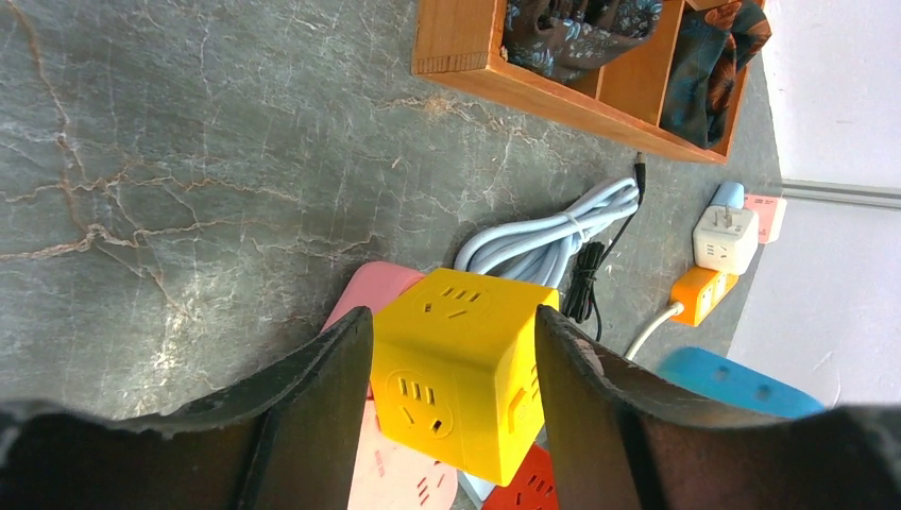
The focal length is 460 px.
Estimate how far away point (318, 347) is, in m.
0.11
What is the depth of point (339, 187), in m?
0.20
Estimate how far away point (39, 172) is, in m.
0.13
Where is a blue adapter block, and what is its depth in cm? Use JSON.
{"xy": [699, 371], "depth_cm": 15.8}
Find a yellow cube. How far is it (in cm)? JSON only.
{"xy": [455, 374], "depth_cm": 15.7}
